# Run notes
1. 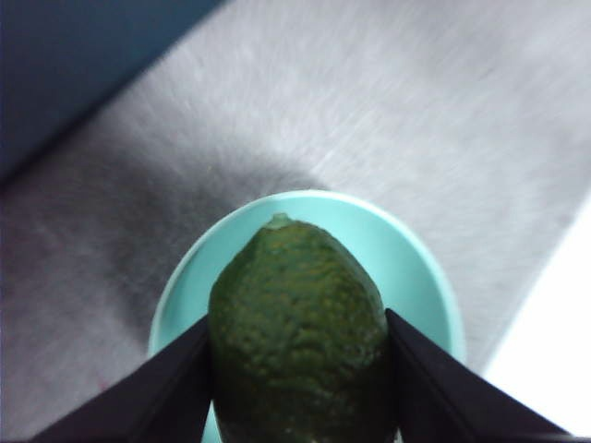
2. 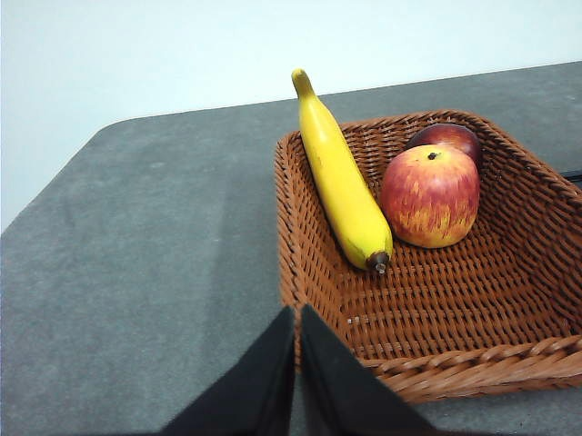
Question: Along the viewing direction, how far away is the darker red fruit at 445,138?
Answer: About 331 millimeters

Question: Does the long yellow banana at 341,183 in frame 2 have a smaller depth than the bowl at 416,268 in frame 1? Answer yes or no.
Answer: No

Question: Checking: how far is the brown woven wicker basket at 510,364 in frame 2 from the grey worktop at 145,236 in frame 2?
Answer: About 316 millimeters

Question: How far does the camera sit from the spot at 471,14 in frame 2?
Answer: About 646 millimeters

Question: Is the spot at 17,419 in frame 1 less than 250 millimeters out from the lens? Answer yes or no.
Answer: Yes

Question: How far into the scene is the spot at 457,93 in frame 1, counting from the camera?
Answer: About 262 millimeters

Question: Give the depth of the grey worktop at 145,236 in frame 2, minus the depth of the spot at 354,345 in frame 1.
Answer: 290 millimeters

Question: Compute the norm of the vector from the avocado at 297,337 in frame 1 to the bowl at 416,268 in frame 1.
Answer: About 102 millimeters

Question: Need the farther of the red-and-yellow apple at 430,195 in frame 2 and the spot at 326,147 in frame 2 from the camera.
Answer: The spot at 326,147 in frame 2

